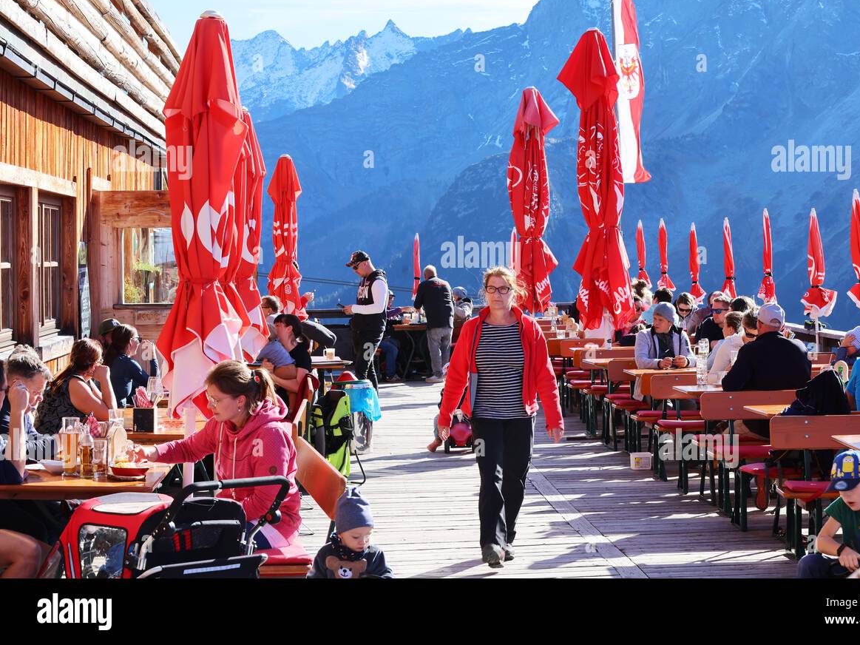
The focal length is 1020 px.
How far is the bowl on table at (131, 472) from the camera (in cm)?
487.5
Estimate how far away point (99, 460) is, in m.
4.930
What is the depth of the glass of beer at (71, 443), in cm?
498.4
